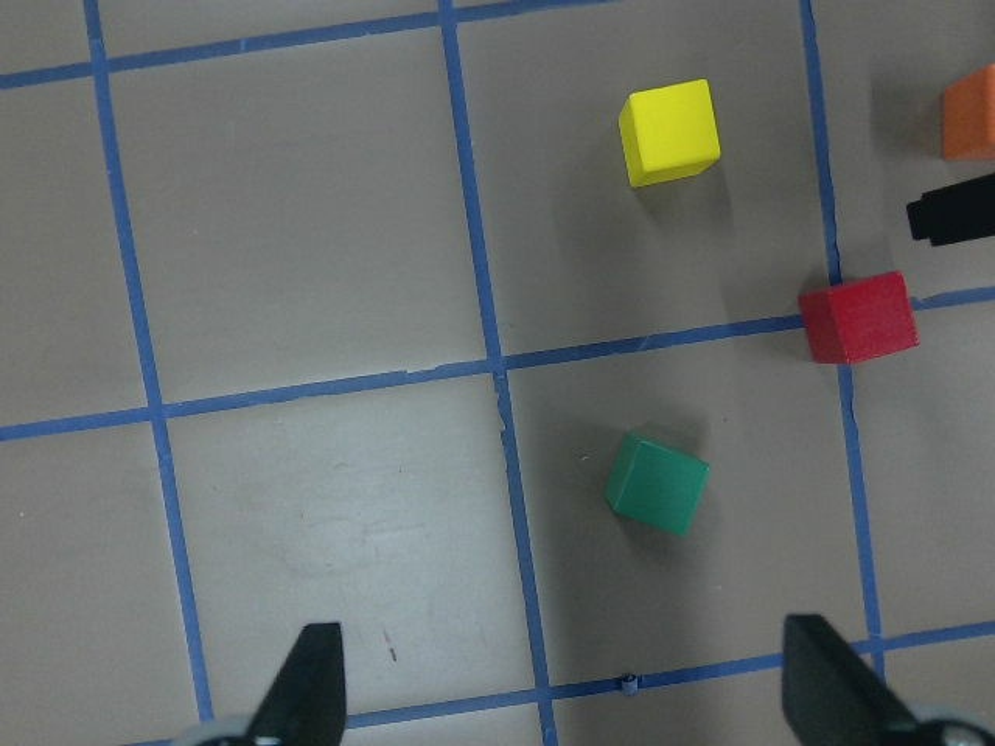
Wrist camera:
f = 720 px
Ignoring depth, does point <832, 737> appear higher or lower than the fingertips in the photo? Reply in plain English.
Point <832, 737> is lower in the photo.
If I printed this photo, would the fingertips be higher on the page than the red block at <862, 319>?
No.
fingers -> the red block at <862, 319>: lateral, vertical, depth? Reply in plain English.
Estimate: 21 centimeters right, 6 centimeters up and 30 centimeters forward.
